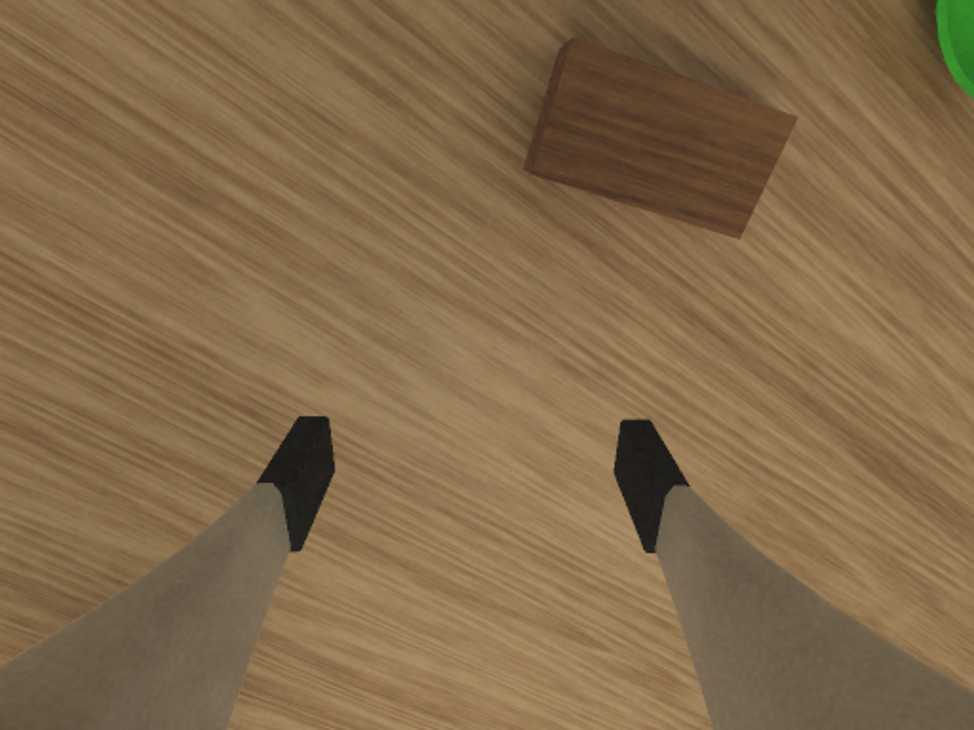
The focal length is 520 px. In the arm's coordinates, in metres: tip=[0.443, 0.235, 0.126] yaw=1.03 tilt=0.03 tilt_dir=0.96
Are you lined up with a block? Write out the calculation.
Block: at (655, 139)
Where the gripper would land: (469, 290)
Gap right in the picture ≈ 0.061 m
Gap up in the picture ≈ 0.059 m
Picture right, in the arm's axes = (cos(yaw), sin(yaw)) = (cos(1.03), sin(1.03)) = (0.515, 0.857)
Picture up, in the arm's axes = (-sin(yaw), cos(yaw)) = (-0.857, 0.515)
Move = gap right × picture right + gap up × picture up = 0.061 × (0.515, 0.857) + 0.059 × (-0.857, 0.515) = (-0.019, 0.083) m
Goal = tip + move = (0.443, 0.235) + (-0.019, 0.083) = (0.424, 0.318) m
Length of the move = √((-0.019)² + 0.083²) = 0.085 m
Lined up (within 0.02 m)? 0.085 ≥ 0.02, so no
